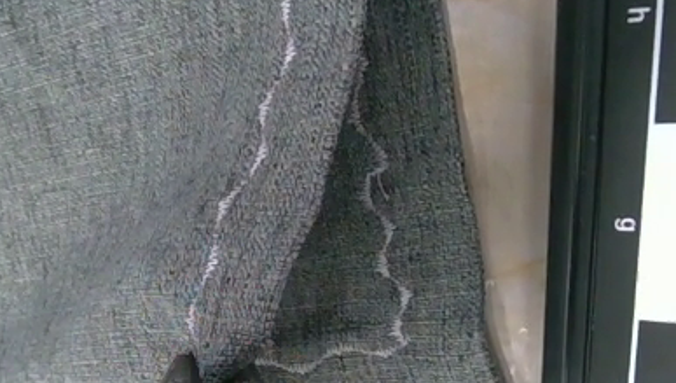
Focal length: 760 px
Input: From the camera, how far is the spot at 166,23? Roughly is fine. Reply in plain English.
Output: It's roughly 18 centimeters from the lens.
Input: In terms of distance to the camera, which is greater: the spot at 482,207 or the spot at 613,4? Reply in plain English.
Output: The spot at 482,207 is more distant.
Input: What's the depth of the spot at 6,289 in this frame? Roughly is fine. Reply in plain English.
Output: Its depth is about 22 centimeters.
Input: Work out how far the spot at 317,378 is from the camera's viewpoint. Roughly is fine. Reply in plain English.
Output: Somewhere near 18 centimeters.
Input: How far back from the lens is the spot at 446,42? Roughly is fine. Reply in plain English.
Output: Around 16 centimeters.
